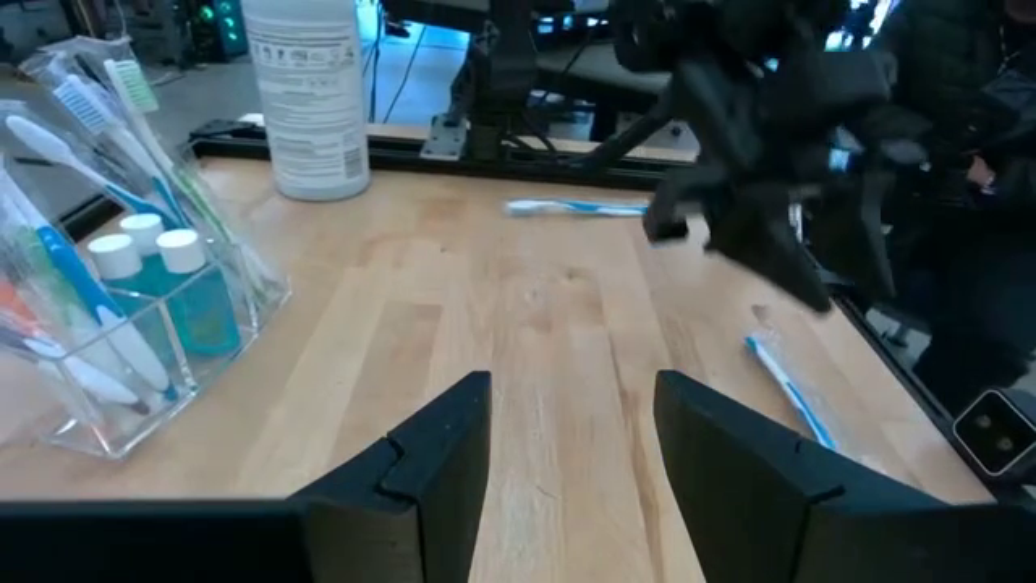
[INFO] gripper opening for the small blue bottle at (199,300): 4 cm
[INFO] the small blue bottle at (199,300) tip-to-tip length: 9 cm
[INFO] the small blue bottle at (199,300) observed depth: 33 cm
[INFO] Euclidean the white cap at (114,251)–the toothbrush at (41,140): 7 cm
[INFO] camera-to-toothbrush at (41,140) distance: 30 cm
